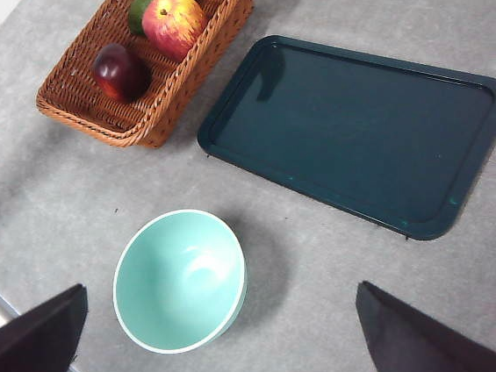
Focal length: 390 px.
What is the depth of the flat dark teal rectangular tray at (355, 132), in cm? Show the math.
True size ≈ 26.9 cm
Opposite edges: (237, 70), (480, 170)
Size in the image = sqrt((480 - 237)^2 + (170 - 70)^2) = 263 px
Depth = focal length * true size / size in the image = 390 * 26.9 / 263 = 39.9 cm
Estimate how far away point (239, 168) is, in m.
0.416
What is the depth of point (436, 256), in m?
0.314
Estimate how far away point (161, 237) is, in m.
0.359
